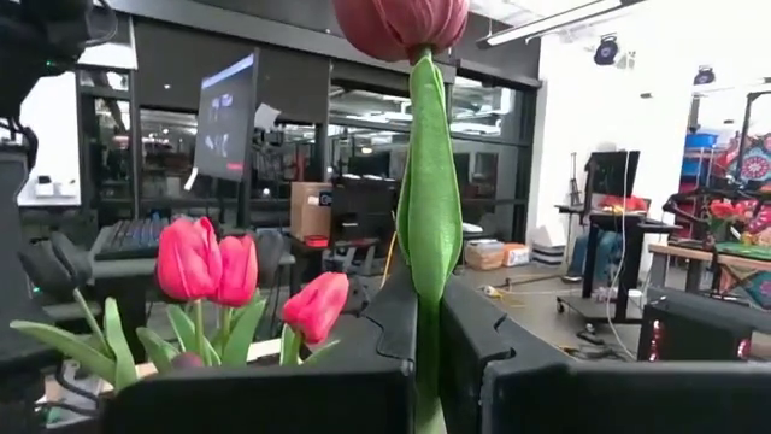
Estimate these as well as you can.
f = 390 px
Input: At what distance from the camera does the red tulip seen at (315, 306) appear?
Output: around 9.0 in
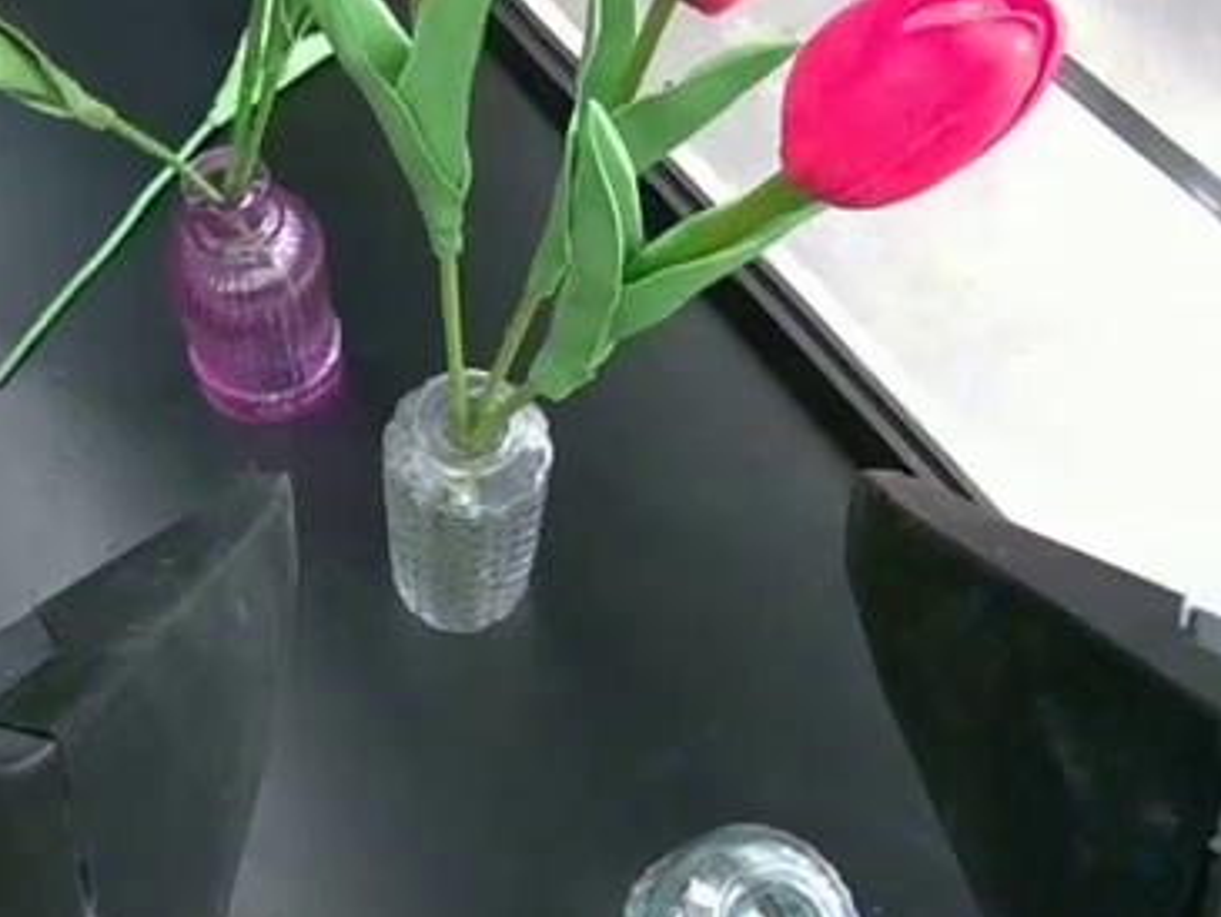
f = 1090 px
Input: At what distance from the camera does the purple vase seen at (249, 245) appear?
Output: around 15.5 in
